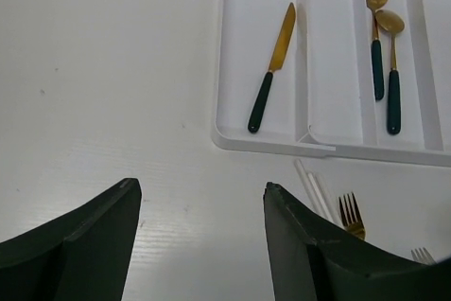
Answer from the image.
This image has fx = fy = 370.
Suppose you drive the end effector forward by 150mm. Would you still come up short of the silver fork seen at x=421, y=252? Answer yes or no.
no
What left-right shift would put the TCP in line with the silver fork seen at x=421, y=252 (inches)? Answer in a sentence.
In the left-right direction, the silver fork seen at x=421, y=252 is displaced from the claw by 9.5in right.
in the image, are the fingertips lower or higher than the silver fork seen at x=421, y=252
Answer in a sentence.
In the image, the fingertips appear higher than the silver fork seen at x=421, y=252.
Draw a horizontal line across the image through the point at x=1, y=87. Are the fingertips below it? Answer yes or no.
Yes.
